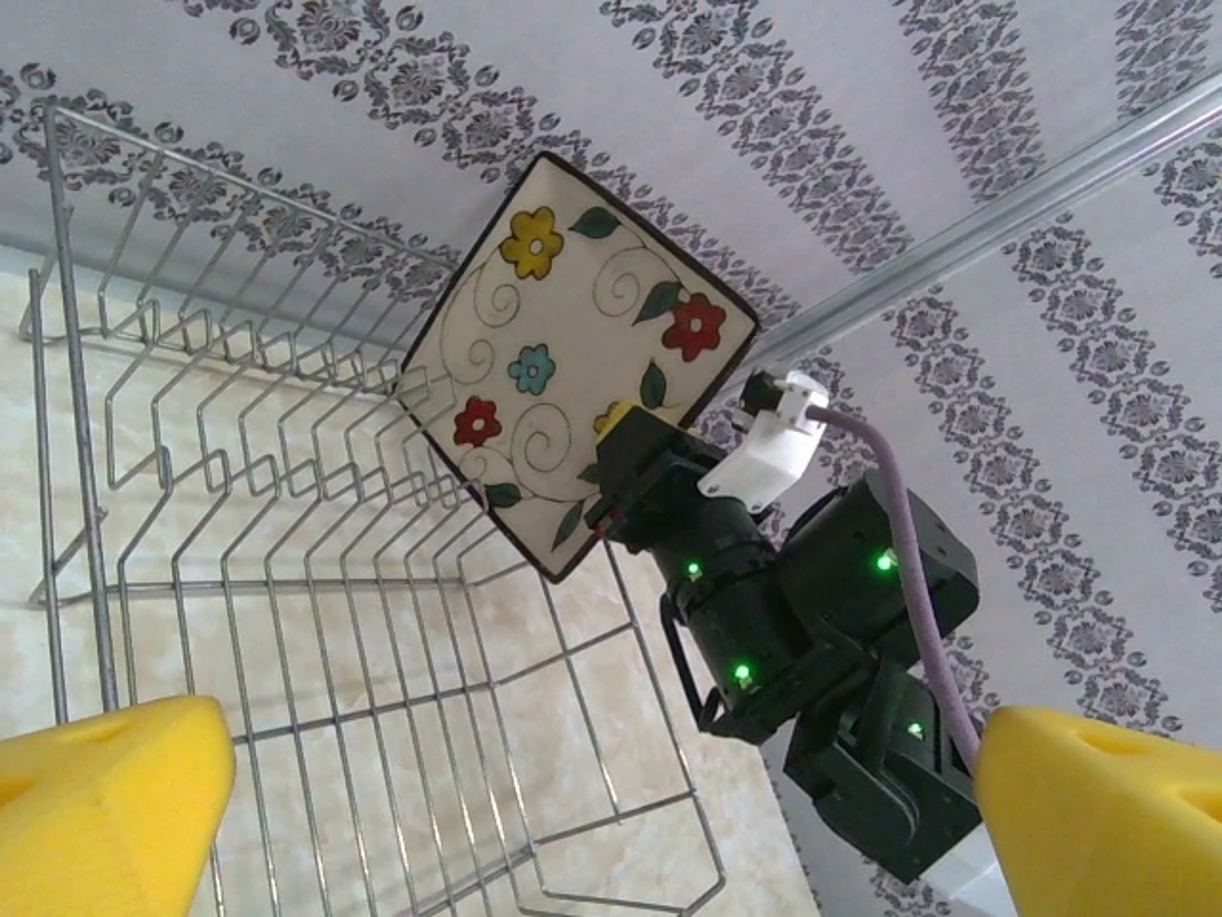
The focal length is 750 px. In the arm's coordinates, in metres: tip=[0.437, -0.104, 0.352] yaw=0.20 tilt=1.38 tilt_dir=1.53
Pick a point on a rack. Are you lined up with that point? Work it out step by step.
Rack: at (287, 574)
Where the gripper would land if lowered vertically: left of the image
Offset right in the image: about 0.088 m
Offset up in the image: about 0.242 m
Image right, in the arm's axes = (cos(yaw), sin(yaw)) = (cos(0.20), sin(0.20)) = (0.980, 0.199)
Image up, in the arm's axes = (-sin(yaw), cos(yaw)) = (-0.199, 0.980)
Move = offset right * image right + offset up * image up = 0.088 * (0.980, 0.199) + 0.242 * (-0.199, 0.980) = (0.038, 0.255) m
New position = tip + move = (0.437, -0.104) + (0.038, 0.255) = (0.475, 0.151) m
Length of the move = sqrt(0.038^2 + 0.255^2) = 0.258 m
Lined up (within 0.02 m)? 0.258 >= 0.02, so no
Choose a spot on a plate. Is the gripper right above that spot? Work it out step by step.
Plate: at (573, 354)
Where the gripper would land if lowered vertically: left of the image
Offset right in the image: about 0.139 m
Offset up in the image: about 0.364 m
Image right, in the arm's axes = (cos(yaw), sin(yaw)) = (cos(0.20), sin(0.20)) = (0.980, 0.199)
Image up, in the arm's axes = (-sin(yaw), cos(yaw)) = (-0.199, 0.980)
Move = offset right * image right + offset up * image up = 0.139 * (0.980, 0.199) + 0.364 * (-0.199, 0.980) = (0.064, 0.384) m
New position = tip + move = (0.437, -0.104) + (0.064, 0.384) = (0.501, 0.280) m
Length of the move = sqrt(0.064^2 + 0.384^2) = 0.389 m
Lined up (within 0.02 m)? 0.389 >= 0.02, so no
